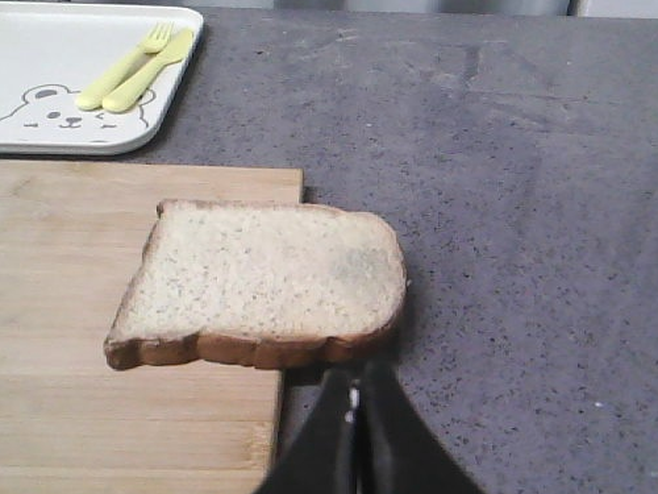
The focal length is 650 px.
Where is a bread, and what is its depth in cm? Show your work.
Position in the image: (267, 286)
Opposite edges: (129, 284), (404, 284)
Apparent span = 404 − 129 = 275 px
True span ≈ 13.6 cm
Depth = focal length × true span ÷ apparent span = 650 × 13.6 ÷ 275 = 32.1 cm
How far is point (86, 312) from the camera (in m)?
0.327
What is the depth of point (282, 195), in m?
0.410
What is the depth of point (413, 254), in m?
0.395
